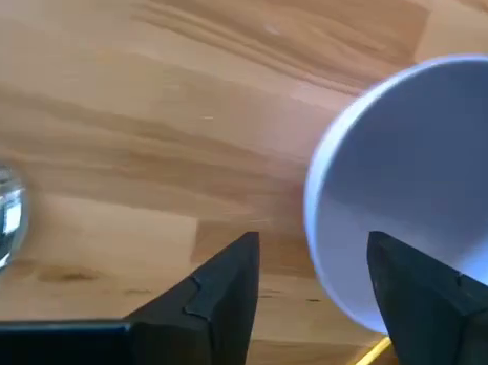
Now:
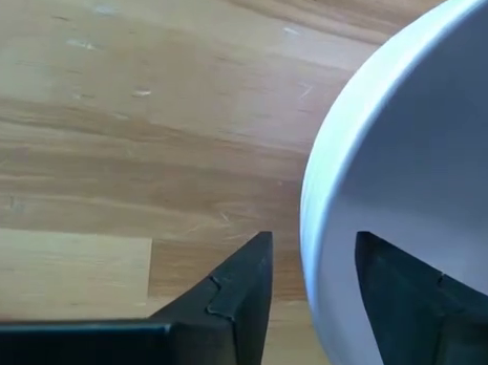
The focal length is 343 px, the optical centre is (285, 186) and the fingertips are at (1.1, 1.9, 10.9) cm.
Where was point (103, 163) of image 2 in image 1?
[173, 161]
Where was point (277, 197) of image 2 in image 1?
[286, 194]
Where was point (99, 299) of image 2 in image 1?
[155, 262]
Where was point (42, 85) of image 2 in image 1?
[143, 109]
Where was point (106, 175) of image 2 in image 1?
[173, 170]
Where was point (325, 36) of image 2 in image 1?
[322, 89]
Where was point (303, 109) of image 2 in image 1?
[305, 134]
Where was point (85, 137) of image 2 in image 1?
[164, 144]
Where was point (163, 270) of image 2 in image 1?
[203, 242]
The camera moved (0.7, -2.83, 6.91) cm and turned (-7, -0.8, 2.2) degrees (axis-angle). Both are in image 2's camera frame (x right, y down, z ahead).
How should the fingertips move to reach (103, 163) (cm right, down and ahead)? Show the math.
Match in image 1: (173, 161)
Lens distortion: small
Without the rotation = (173, 161) rotated by (7, 0.8, -2.2) degrees = (175, 123)
Disparity in x = 175 - 103 = 72 px
Pixels from centre = 175 - 285 = -110 px
Depth = (focal length * move right - pixels from centre * move ahead) / disparity = (343 * 0.7 - (-110) * 6.91) / 72 = (240.1 - (-760.1)) / 72 = 1000.2 / 72 = 13.9 cm
Right of the camera = (x - centre x) * depth / focal length = (103 - 285) * 13.9 / 343 = -7.4 cm
Down from the camera = (y - centre y) * depth / focal length = (163 - 186) * 13.9 / 343 = -0.9 cm
Offset = (right, down, depth) - fingertips = (-7.4, -0.9, 13.9) - (1.1, 1.9, 10.9) = (-8.5, -2.8, 3.0) cm
Between the fingers? no
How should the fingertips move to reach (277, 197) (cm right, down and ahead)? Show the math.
Match in image 1: (286, 194)
Lens distortion: small
Without the rotation = (286, 194) rotated by (7, 0.8, -2.2) degrees = (290, 152)
Disparity in y = 152 - 197 = -45 px
Pixels from centre = 152 - 186 = -34 px
Depth = (focal length * move down - pixels from centre * move ahead) / disparity = (343 * (-2.83) - (-34) * 6.91) / (-45) = (-970.69 - (-234.94)) / (-45) = -735.75 / (-45) = 16.4 cm
Right of the camera = (x - centre x) * depth / focal length = (277 - 285) * 16.4 / 343 = -0.4 cm
Down from the camera = (y - centre y) * depth / focal length = (197 - 186) * 16.4 / 343 = 0.5 cm
Offset = (right, down, depth) - fingertips = (-0.4, 0.5, 16.4) - (1.1, 1.9, 10.9) = (-1.5, -1.4, 5.5) cm
Between the fingers? no
